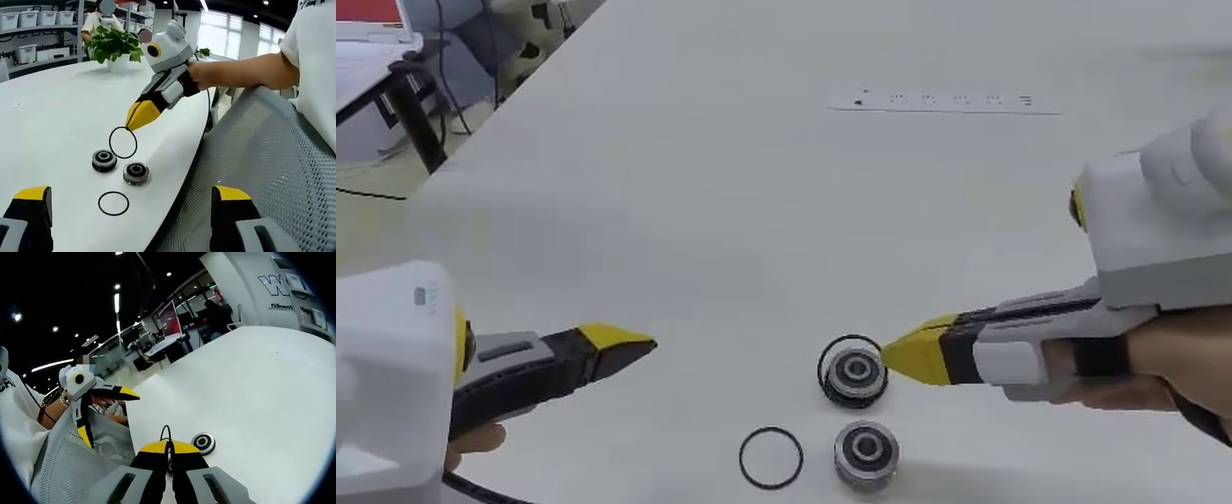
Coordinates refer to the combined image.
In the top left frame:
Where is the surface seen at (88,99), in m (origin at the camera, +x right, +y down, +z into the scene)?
(-0.276, -0.091, 0.492)

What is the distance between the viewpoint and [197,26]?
4.830 metres

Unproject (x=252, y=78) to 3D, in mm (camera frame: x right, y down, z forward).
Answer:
(187, -96, 288)

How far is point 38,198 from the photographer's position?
0.065m

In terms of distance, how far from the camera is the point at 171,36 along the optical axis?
0.230 m

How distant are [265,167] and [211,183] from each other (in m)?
0.108

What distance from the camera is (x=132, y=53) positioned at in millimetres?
823

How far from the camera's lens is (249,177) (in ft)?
0.591

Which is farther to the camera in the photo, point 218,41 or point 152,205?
point 218,41

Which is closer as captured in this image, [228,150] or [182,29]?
[182,29]

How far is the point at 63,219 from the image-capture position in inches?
5.80

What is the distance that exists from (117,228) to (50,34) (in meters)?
3.178

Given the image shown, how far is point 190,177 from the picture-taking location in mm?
312

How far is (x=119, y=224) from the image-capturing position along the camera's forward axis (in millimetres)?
169

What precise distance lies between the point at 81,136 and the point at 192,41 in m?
5.832

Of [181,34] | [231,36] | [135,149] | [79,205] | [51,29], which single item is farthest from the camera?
[231,36]

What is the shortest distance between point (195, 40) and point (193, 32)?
0.975 ft
